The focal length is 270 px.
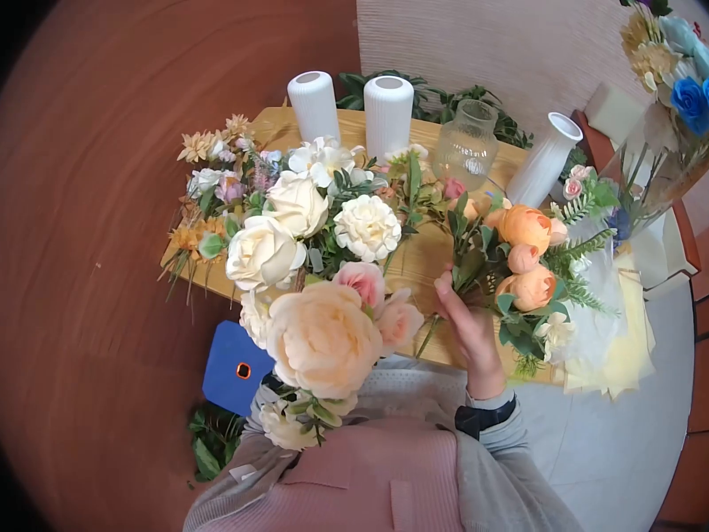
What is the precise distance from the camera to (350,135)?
0.66 metres

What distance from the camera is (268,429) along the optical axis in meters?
0.15

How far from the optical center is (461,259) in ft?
0.98

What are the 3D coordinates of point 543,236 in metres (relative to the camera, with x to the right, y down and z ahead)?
(0.152, -0.025, 0.180)

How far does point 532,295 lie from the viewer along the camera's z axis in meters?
0.18

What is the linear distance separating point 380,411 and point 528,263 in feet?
1.40

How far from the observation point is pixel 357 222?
165 millimetres

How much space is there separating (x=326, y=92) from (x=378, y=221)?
456 millimetres

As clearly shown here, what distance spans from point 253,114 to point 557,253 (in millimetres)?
878

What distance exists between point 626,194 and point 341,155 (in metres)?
0.76

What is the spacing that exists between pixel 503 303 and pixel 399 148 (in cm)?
45.3

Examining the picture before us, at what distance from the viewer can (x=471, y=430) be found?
0.30 meters

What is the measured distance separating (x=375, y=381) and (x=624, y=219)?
0.80m

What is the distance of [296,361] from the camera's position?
0.430ft

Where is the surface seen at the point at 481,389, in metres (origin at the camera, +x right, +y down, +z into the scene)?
(0.166, 0.167, 0.307)

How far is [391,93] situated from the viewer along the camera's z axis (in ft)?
1.43

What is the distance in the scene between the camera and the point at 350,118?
70.5 cm

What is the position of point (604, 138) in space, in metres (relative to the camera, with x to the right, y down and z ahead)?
(1.492, -0.794, 0.971)
